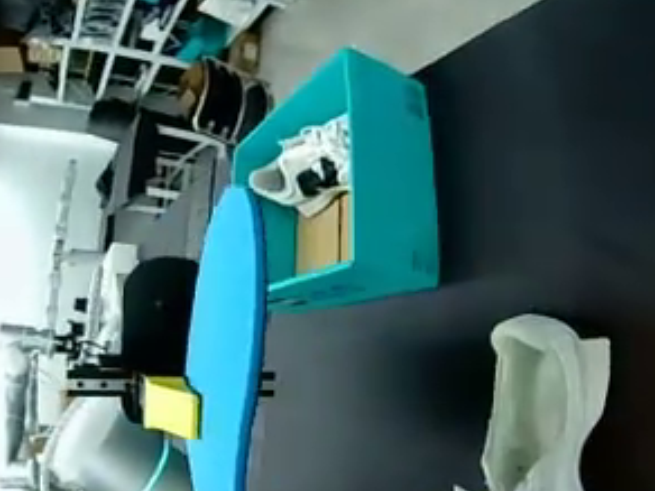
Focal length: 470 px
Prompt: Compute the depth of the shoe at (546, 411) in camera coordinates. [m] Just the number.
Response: 0.383

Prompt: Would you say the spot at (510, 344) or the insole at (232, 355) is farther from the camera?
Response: spot at (510, 344)

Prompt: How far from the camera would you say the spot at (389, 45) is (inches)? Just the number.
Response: 83.0

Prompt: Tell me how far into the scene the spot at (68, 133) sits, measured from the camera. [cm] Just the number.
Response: 439.9

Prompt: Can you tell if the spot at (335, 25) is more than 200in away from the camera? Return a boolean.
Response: False

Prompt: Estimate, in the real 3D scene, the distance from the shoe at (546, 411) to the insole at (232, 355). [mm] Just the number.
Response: 334

